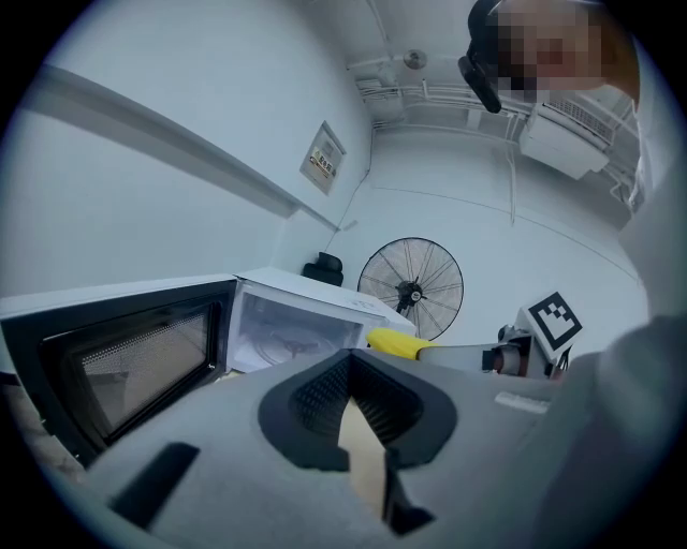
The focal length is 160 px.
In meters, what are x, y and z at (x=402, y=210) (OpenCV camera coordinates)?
(0.588, -0.666, 1.643)

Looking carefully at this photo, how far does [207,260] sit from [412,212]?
1840mm

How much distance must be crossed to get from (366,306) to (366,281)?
2.269ft

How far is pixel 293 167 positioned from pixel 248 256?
74.9 cm

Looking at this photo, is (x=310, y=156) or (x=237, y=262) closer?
(x=237, y=262)

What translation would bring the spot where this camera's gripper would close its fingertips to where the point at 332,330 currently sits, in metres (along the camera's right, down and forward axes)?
(-0.068, 0.178, 0.504)

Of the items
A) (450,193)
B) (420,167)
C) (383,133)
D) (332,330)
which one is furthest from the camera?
(383,133)

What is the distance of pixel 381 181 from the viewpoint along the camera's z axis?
1.776 metres

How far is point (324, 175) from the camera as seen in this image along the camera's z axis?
137.8 cm

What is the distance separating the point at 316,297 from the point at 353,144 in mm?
1897

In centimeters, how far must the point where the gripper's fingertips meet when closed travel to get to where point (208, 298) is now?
26.3

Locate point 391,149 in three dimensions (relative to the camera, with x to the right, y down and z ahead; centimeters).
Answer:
(56.1, -157.9, 175.5)

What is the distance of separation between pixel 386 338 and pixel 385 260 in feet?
2.996

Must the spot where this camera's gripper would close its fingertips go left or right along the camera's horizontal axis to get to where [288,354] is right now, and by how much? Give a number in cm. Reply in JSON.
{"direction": "left", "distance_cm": 17.9}

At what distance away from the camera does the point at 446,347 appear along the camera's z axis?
14.5 centimetres

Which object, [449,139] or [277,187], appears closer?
[277,187]

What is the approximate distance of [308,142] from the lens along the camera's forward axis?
105.3 centimetres

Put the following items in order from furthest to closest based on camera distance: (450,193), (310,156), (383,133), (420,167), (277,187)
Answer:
1. (383,133)
2. (420,167)
3. (450,193)
4. (310,156)
5. (277,187)

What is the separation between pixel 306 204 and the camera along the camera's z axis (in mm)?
1289

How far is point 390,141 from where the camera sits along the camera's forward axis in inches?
69.46

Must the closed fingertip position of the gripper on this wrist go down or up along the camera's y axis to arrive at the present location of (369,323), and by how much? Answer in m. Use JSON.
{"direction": "down", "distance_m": 0.067}

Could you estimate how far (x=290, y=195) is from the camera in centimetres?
114.2

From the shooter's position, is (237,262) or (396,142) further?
(396,142)

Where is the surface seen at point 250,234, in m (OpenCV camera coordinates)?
(-0.716, -0.281, 1.080)

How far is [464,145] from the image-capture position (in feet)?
4.567

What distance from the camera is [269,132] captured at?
2.546 feet

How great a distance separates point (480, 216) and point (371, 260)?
4.258 ft
